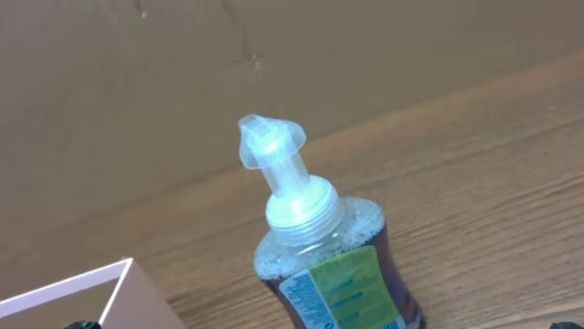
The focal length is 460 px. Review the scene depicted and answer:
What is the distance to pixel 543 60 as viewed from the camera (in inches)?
22.37

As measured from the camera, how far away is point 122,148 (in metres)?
0.66

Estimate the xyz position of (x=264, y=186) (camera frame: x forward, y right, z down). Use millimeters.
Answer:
(577, -34, 28)

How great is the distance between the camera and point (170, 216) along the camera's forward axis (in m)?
0.61

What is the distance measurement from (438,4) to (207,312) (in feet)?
1.41

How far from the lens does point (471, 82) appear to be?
1.932 ft

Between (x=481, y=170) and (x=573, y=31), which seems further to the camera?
(x=573, y=31)

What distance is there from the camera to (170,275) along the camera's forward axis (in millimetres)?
487

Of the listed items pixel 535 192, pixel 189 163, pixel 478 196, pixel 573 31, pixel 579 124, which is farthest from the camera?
pixel 189 163

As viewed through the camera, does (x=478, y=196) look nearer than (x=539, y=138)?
Yes

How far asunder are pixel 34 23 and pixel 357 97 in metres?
0.41

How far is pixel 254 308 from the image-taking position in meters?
0.39

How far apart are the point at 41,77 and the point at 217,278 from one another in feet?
1.23

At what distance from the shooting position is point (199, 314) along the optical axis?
414 millimetres

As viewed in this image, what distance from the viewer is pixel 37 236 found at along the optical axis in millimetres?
737

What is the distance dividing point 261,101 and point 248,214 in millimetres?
165

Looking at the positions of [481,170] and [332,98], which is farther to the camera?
[332,98]

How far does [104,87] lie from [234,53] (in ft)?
0.59

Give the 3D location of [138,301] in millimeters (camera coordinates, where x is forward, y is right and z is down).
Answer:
(306, -101, 91)

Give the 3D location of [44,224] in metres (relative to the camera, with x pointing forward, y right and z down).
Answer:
(0.727, -0.382, 0.094)

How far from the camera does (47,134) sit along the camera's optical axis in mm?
653

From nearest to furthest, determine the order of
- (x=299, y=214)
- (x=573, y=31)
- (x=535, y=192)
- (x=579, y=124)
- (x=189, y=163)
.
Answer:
1. (x=299, y=214)
2. (x=535, y=192)
3. (x=579, y=124)
4. (x=573, y=31)
5. (x=189, y=163)

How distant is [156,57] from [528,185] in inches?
17.90
